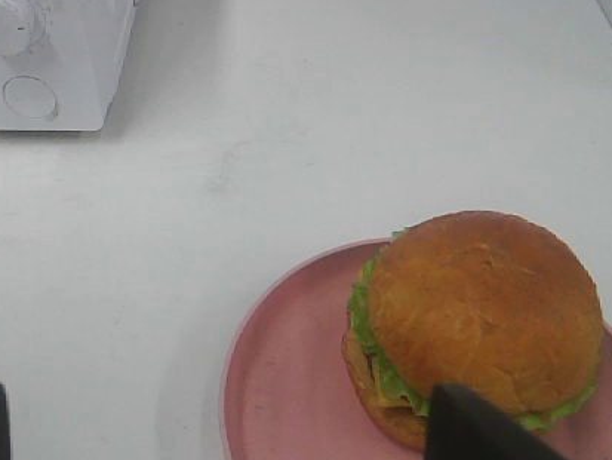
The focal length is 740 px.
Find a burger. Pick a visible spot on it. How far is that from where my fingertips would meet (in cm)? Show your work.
Where the fingertips would meet: pixel (220, 433), depth: about 12.0 cm
Burger: pixel (479, 322), depth: about 30.4 cm
Ahead = object depth - fingertip depth = 30.4 - 12.0 = 18.4 cm
Right of the fingertips: about 10.6 cm
Down from the fingertips: about 0.2 cm
Total distance = sqrt(ahead^2 + right^2 + down^2) = sqrt(18.4^2 + 10.6^2 + 0.2^2) = 21.2 cm
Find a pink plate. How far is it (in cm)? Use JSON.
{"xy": [294, 420], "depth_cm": 37.6}
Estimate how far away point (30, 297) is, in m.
0.45
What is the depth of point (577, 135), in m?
0.53
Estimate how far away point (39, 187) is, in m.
0.51
